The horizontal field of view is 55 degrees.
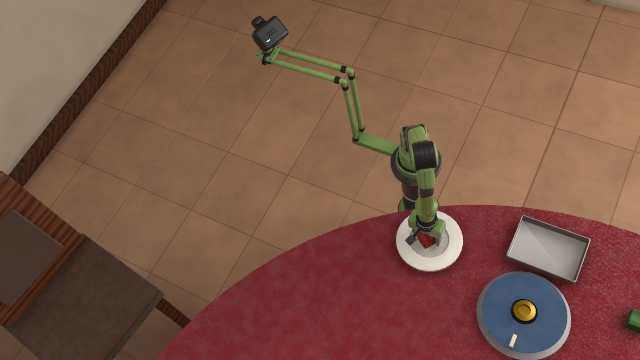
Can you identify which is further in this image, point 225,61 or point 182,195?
point 225,61

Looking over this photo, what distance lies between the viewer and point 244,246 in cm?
304.7

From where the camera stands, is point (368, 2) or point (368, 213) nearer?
point (368, 213)

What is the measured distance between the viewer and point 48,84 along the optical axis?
343.0cm

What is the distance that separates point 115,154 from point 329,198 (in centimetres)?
127.4

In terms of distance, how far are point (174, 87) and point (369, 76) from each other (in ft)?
3.780

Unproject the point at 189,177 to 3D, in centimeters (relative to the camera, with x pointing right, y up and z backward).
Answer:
(-70.1, 1.3, -329.9)

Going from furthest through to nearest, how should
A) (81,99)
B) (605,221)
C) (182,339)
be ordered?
1. (81,99)
2. (605,221)
3. (182,339)

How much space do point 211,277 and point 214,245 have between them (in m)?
0.168

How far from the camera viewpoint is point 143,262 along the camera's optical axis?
10.160 ft

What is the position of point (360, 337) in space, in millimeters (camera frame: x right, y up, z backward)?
(129, -501, -1952)

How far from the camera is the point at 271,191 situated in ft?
10.409

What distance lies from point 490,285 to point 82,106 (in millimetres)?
2695

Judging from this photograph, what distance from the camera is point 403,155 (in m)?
1.958

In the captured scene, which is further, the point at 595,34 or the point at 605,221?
the point at 595,34

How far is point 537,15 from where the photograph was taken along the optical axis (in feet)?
11.272

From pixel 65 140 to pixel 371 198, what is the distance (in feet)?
6.022

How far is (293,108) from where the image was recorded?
11.172ft

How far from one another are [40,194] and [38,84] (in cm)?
60.6

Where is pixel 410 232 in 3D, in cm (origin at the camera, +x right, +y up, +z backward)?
(30.4, -17.7, -206.6)

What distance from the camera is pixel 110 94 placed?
368.0 cm

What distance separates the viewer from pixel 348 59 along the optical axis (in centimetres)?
350.8

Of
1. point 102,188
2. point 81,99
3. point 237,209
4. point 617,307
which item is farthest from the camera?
point 81,99
